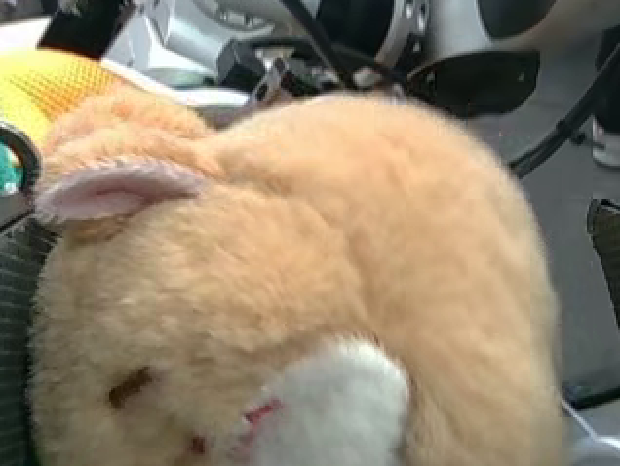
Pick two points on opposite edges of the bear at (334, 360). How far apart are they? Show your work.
True size: about 5.9 cm
Endpoints: (34, 360), (556, 360)
Apparent size = 556 - 34 = 522 px
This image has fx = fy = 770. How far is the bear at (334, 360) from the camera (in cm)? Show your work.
Depth = focal length * true size / apparent size = 770 * 5.9 / 522 = 8.7 cm
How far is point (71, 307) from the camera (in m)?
0.087
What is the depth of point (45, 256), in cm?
8.8
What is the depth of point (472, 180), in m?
0.095
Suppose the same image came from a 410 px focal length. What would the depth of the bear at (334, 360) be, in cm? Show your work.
Depth = focal length * true size / apparent size = 410 * 5.9 / 522 = 4.6 cm
